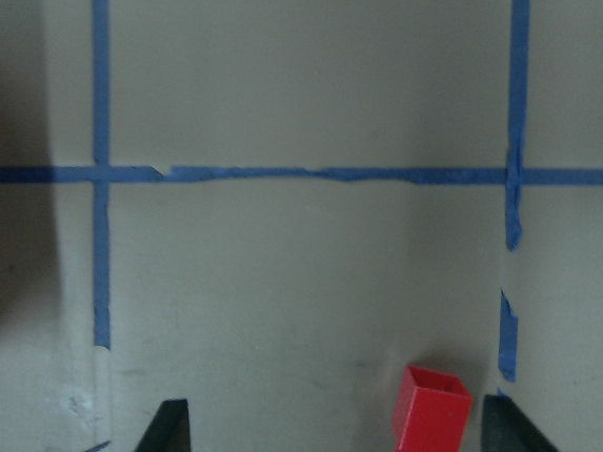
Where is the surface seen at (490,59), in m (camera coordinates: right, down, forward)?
(0.105, -0.092, 0.273)

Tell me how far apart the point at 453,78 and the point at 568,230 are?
0.108 meters

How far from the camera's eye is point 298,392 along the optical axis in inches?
11.38

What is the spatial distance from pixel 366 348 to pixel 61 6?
0.870ft

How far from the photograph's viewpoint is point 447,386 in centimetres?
27.2

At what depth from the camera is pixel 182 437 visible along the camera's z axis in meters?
0.137

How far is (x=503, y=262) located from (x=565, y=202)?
0.156 feet

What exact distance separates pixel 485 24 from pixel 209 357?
0.809 ft

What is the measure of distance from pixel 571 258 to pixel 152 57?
265mm

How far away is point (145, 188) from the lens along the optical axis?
285 mm

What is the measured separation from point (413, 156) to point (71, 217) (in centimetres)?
20.2

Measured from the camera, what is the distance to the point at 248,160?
0.925ft

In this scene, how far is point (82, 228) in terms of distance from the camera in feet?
0.946

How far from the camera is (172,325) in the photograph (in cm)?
29.0

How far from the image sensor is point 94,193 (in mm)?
287

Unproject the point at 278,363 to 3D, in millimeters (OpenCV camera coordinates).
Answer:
(-14, 81, 288)

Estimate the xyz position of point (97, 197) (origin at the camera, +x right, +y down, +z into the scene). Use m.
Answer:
(-0.120, -0.017, 0.287)

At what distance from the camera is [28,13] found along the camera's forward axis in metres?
0.282
